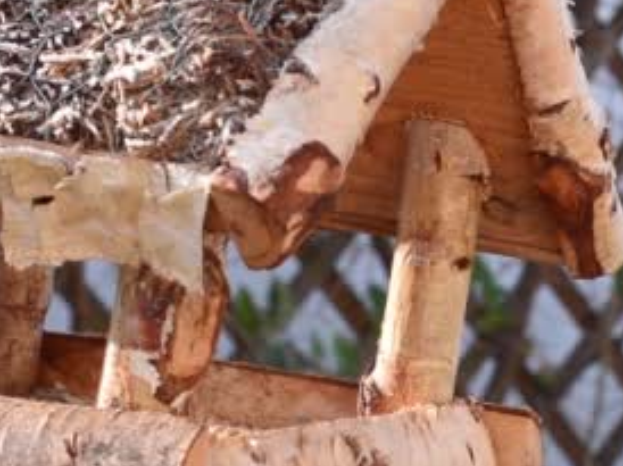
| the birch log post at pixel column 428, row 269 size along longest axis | 0.5 ft |
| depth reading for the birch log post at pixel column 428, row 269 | 5.7 ft |
